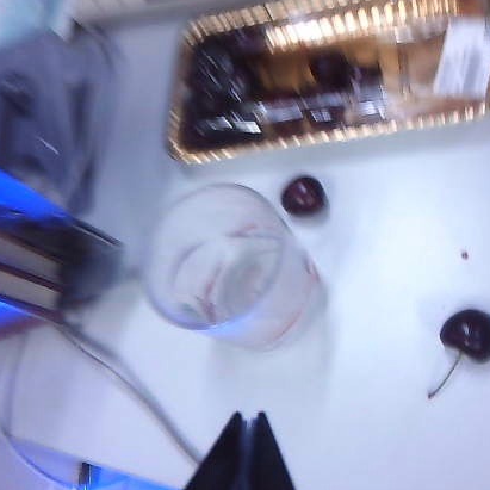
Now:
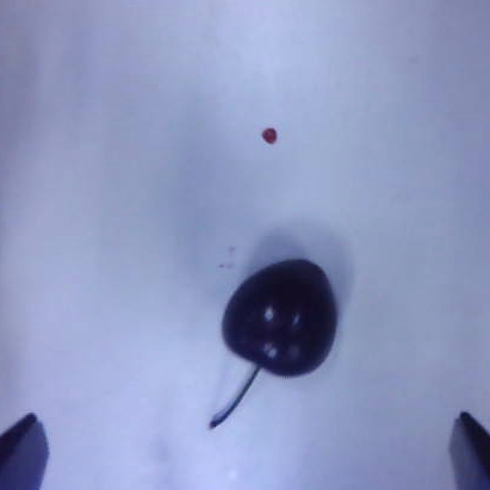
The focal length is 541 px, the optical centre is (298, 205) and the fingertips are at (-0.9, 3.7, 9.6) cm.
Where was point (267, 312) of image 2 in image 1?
[463, 327]
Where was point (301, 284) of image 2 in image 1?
[479, 317]
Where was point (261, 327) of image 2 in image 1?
[461, 333]
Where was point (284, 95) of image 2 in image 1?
[472, 238]
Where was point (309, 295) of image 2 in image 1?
[484, 322]
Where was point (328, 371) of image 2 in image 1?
out of view
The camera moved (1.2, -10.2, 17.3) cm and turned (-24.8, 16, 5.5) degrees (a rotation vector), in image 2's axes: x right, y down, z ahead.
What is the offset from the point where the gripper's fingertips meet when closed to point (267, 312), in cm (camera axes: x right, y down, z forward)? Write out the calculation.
Same point in image 1: (463, 327)
Lens distortion: small
With the camera's turn undone = (463, 327) rotated by (24.8, -16, -5.5) degrees = (304, 79)
Disparity in y = 79 - 312 = -233 px
Pixels from centre = 79 - 205 = -126 px
Depth = (focal length × move down - pixels from centre × move ahead) / disparity = (541 × (-10.2) - (-126) × 17.3) / (-233) = (-5518.2 - (-2179.8)) / (-233) = -3338.4 / (-233) = 14.3 cm
Right of the camera = (x - centre x) × depth / focal length = (267 - 298) × 14.3 / 541 = -0.8 cm
Down from the camera = (y - centre y) × depth / focal length = (312 - 205) × 14.3 / 541 = 2.8 cm
Offset = (right, down, depth) - fingertips = (-0.8, 2.8, 14.3) - (-0.9, 3.7, 9.6) = (0.1, -0.9, 4.7) cm
Is that point where the fingertips would close? no
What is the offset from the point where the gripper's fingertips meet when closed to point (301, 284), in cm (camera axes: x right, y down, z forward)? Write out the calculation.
Same point in image 1: (479, 317)
Lens distortion: small
With the camera's turn undone = (479, 317) rotated by (24.8, -16, -5.5) degrees = (319, 68)
Disparity in y = 68 - 284 = -216 px
Pixels from centre = 68 - 205 = -137 px
Depth = (focal length × move down - pixels from centre × move ahead) / disparity = (541 × (-10.2) - (-137) × 17.3) / (-216) = (-5518.2 - (-2370.1)) / (-216) = -3148.1 / (-216) = 14.6 cm
Right of the camera = (x - centre x) × depth / focal length = (301 - 298) × 14.6 / 541 = 0.1 cm
Down from the camera = (y - centre y) × depth / focal length = (284 - 205) × 14.6 / 541 = 2.1 cm
Offset = (right, down, depth) - fingertips = (0.1, 2.1, 14.6) - (-0.9, 3.7, 9.6) = (1.0, -1.6, 5.0) cm
Is that point where the fingertips would close? no
